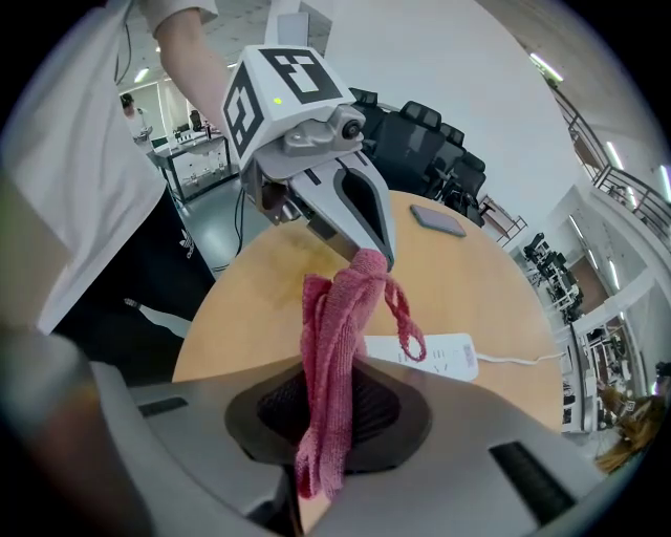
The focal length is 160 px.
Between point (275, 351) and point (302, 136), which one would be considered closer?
point (302, 136)

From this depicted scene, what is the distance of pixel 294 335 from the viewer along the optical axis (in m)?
0.148

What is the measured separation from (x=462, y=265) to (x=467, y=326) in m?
0.138

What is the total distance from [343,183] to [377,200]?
36 mm

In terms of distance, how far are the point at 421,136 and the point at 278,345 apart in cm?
164.9

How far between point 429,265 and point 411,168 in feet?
4.488

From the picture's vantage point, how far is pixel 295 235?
22.0cm

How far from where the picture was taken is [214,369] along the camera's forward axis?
11.2cm

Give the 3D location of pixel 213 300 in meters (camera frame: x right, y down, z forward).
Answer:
(-0.130, 0.029, 0.147)

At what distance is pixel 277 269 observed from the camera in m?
0.185

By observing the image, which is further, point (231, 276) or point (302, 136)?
point (231, 276)

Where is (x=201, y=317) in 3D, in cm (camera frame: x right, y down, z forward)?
(-13.7, 4.5, 13.5)

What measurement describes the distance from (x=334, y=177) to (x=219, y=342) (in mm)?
178

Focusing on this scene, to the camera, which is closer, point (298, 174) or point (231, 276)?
point (298, 174)

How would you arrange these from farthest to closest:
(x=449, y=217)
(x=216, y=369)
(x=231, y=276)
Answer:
(x=449, y=217) → (x=231, y=276) → (x=216, y=369)

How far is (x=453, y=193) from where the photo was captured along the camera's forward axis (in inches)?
56.94

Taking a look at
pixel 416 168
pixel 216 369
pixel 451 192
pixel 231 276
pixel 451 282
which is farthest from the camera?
pixel 451 192

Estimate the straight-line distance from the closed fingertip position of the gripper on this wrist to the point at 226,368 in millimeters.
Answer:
96

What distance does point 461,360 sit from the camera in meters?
0.142

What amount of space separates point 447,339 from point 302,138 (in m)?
0.236

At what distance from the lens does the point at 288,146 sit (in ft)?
0.282

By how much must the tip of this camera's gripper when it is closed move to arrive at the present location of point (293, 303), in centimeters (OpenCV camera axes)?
(-3.7, -2.1, 5.9)

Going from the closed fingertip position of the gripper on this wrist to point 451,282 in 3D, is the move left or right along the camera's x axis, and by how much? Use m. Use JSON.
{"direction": "right", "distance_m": 0.209}

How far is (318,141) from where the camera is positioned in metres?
0.090

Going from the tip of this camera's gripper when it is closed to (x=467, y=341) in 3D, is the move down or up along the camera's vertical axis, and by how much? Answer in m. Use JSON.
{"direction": "down", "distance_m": 0.033}

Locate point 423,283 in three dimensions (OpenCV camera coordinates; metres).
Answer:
(0.134, 0.016, 0.223)

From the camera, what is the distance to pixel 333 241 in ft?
0.407
